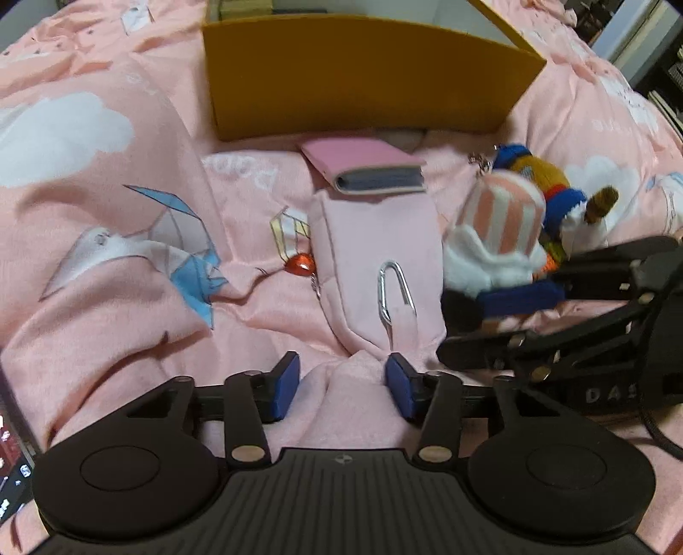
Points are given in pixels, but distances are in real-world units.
Between point column 193, row 81 and point column 153, row 261, the distance is 7.7 in.
Measured point to point, point column 169, row 258 and point column 437, row 252 are 6.4 in apart.
Point column 98, row 267 has a depth from the camera of 3.8 in.
Of the two, point column 153, row 261 and point column 437, row 252, the farther is point column 437, row 252.
Point column 514, row 150 and point column 129, row 172 are 11.6 in apart.
The scene depth at point column 514, row 150 is 9.5 in.
